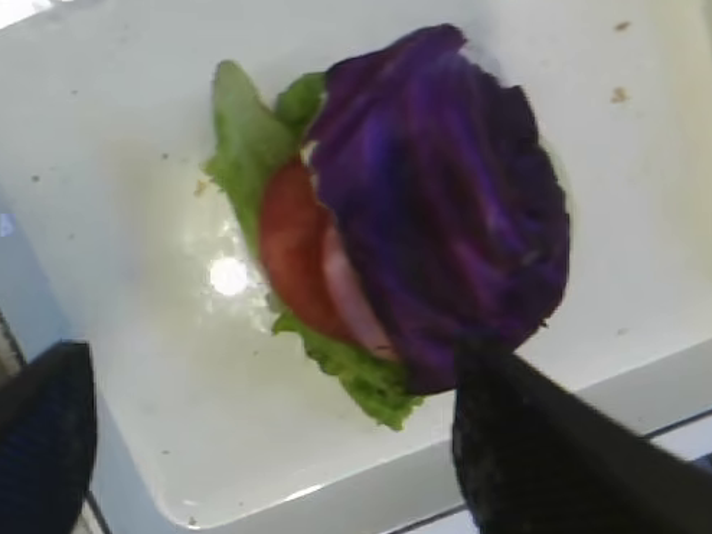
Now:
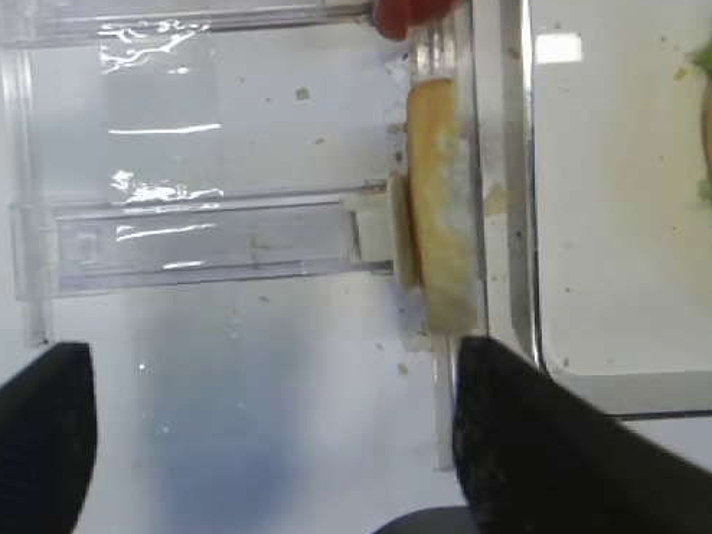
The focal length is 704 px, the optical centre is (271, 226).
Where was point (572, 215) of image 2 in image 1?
[140, 376]
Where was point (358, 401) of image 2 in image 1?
out of view
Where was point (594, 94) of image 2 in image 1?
[110, 242]
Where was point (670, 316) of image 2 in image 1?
[284, 439]
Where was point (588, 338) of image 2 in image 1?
[206, 488]
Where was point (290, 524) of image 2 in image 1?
out of view
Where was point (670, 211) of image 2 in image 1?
[244, 337]
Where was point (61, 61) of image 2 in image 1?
out of view
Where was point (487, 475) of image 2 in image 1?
on the gripper
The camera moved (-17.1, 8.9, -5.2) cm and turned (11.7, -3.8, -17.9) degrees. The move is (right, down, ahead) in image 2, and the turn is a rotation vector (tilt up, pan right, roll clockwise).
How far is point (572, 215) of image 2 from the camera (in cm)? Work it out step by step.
In image 1: (140, 376)
Lens distortion: small
Without the rotation = (140, 376) rotated by (-11.7, 3.8, 17.9) degrees = (116, 486)
Disparity in x = 116 - 572 = -456 px
Pixels from centre = 116 - 271 = -155 px
Depth = (focal length * move right - pixels from centre * move ahead) / disparity = (704 * (-17.1) - (-155) * (-5.2)) / (-456) = (-12038.4 - 806) / (-456) = -12844.4 / (-456) = 28.2 cm
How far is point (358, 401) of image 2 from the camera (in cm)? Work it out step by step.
In image 1: out of view, so can't triangulate
Depth ~ 29.1 cm
